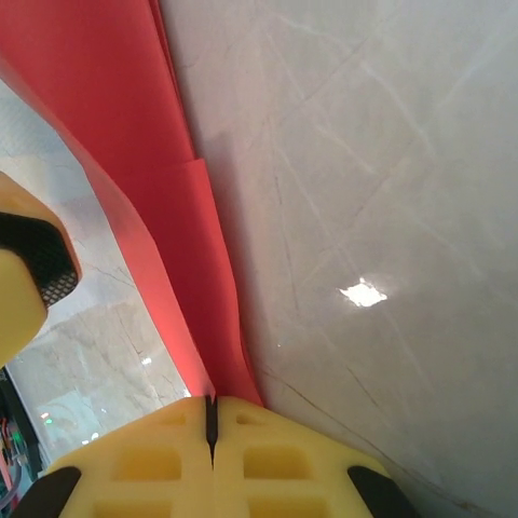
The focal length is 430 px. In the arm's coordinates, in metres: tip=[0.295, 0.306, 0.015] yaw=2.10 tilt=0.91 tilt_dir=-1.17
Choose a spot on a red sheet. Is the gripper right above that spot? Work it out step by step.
Red sheet: at (90, 64)
Spot straight below the gripper: (231, 410)
Offset right in the picture: about -0.025 m
Offset up in the picture: about 0.072 m
Picture right, in the arm's axes = (cos(yaw), sin(yaw)) = (cos(2.10), sin(2.10)) = (-0.505, 0.863)
Picture up, in the arm's axes = (-sin(yaw), cos(yaw)) = (-0.863, -0.505)
Move = offset right * picture right + offset up * picture up = -0.025 * (-0.505, 0.863) + 0.072 * (-0.863, -0.505) = (-0.050, -0.058) m
Target = tip + move = (0.295, 0.306) + (-0.050, -0.058) = (0.245, 0.248) m
Distance to move = sqrt((-0.050)^2 + (-0.058)^2) = 0.077 m
Lined up (within 0.02 m)? 0.077 >= 0.02, so no
